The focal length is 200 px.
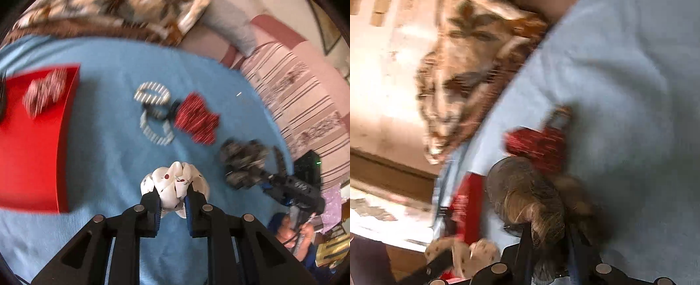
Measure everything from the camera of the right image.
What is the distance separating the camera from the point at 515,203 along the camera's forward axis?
0.403 feet

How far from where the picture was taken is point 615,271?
0.200ft

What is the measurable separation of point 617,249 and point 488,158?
383 millimetres

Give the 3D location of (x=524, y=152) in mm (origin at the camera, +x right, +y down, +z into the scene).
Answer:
(-1, 11, 232)

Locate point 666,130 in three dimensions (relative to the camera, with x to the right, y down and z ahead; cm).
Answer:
(9.9, -1.3, 11.7)

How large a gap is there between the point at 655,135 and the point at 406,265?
140.0 cm

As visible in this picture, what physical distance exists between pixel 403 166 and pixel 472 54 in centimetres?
120.4

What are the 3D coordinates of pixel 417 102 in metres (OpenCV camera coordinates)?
(-0.581, -0.236, 0.978)

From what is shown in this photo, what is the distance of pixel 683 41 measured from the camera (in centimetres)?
12.1

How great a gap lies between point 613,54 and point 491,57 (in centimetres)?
40.3

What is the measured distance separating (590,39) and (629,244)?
0.273m

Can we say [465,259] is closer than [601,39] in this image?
Yes

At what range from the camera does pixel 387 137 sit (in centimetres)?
124.8

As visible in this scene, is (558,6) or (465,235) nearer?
(465,235)

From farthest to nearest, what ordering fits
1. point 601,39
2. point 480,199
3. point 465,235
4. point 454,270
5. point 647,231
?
point 480,199 → point 465,235 → point 601,39 → point 454,270 → point 647,231

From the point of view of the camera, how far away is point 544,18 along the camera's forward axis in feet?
1.524

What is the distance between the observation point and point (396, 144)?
1304 mm

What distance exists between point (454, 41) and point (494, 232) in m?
0.489

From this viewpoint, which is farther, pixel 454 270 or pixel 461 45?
pixel 461 45

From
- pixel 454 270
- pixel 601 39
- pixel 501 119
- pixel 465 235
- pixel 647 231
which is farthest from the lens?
pixel 501 119

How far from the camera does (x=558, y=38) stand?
0.383 meters

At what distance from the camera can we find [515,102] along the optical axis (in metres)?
0.448

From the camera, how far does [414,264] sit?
0.977m
